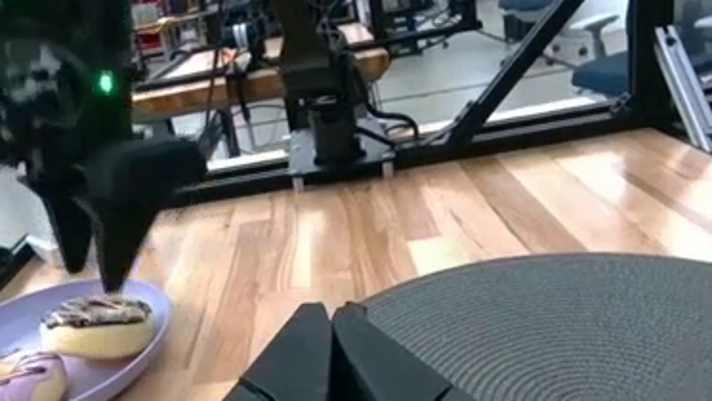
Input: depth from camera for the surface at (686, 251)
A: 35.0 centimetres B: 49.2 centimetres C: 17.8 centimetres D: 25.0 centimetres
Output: B: 49.2 centimetres
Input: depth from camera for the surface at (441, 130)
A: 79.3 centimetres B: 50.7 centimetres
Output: A: 79.3 centimetres
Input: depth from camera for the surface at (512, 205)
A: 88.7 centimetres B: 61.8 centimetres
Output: B: 61.8 centimetres
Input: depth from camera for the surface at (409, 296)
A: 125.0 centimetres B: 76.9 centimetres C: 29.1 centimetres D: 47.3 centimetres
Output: D: 47.3 centimetres
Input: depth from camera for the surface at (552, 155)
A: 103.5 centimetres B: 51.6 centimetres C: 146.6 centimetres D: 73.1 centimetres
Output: D: 73.1 centimetres
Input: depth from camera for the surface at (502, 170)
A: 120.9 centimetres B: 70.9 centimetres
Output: B: 70.9 centimetres
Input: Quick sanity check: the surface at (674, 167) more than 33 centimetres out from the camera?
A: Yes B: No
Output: A: Yes
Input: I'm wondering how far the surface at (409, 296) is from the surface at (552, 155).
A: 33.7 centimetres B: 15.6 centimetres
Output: A: 33.7 centimetres
